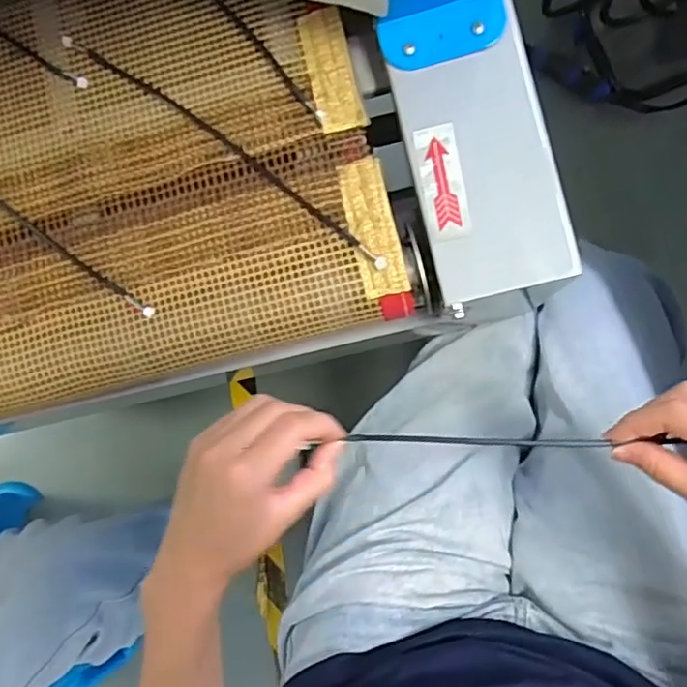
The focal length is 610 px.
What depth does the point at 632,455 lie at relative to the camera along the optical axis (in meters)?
0.323

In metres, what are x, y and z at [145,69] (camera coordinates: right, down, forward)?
(-0.140, -0.194, 0.432)

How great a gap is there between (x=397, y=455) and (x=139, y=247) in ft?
0.845

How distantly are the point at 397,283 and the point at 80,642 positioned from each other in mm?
414

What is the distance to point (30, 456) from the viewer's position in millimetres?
1139

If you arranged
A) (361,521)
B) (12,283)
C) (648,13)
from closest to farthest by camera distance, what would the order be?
(12,283)
(361,521)
(648,13)

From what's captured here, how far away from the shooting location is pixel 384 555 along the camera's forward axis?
17.75 inches

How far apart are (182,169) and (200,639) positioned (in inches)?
11.60

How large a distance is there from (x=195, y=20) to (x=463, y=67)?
0.630 feet

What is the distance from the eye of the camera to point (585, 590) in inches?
17.06

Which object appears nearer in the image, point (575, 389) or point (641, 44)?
point (575, 389)

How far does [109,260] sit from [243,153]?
11.7 centimetres

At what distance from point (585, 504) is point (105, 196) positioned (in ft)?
1.359

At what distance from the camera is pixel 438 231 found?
38.4 cm

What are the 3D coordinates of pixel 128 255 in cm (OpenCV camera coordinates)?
(-14.7, -6.0, 41.8)

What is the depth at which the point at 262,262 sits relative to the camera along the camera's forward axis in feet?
1.346

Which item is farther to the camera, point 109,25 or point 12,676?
point 12,676

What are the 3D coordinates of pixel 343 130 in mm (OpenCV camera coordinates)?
(0, -142, 410)

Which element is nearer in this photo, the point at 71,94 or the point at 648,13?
the point at 71,94

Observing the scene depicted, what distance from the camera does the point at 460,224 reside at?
0.382 metres

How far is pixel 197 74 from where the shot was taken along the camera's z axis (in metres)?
0.426

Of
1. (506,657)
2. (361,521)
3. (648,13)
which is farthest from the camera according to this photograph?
(648,13)

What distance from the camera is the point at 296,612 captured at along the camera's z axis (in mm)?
472
